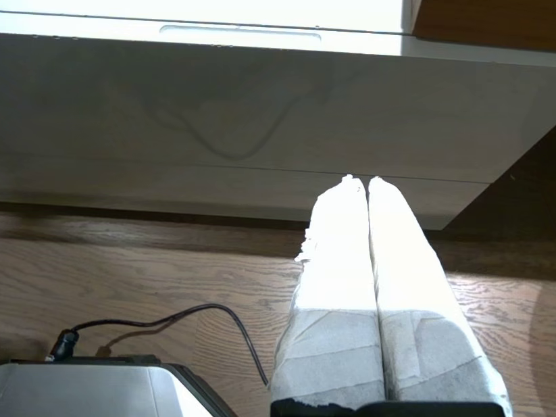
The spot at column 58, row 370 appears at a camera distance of 23.9 inches.
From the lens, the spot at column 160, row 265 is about 35.0 inches away.
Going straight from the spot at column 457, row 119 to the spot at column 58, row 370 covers 23.1 inches.
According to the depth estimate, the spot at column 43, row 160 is 24.1 inches from the camera.
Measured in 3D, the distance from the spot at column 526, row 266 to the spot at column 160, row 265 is 28.4 inches.
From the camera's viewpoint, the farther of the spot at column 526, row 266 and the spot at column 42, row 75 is the spot at column 526, row 266.
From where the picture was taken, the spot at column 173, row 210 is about 31.7 inches away.
